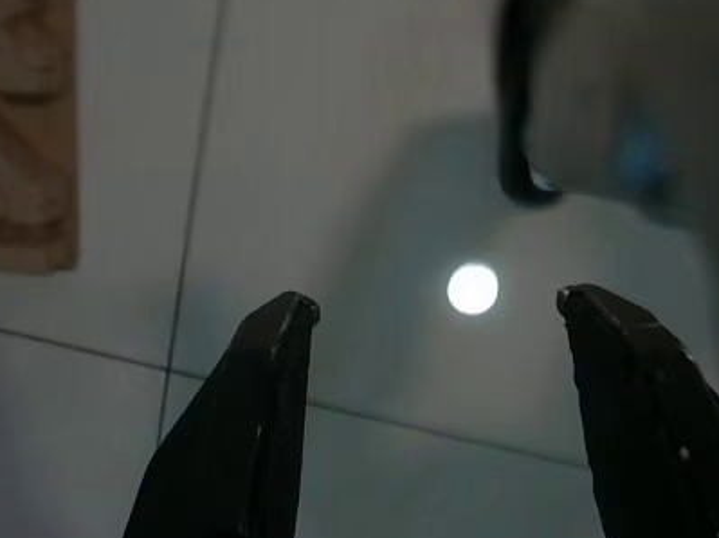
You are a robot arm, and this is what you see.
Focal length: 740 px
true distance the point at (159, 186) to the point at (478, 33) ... 30.1 cm
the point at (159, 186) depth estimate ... 63.3 cm
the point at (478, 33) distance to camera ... 55.7 cm
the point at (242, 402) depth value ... 8.1 cm
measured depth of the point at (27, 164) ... 61.1 cm
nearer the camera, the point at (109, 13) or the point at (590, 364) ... The point at (590, 364)
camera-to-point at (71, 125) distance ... 60.5 cm
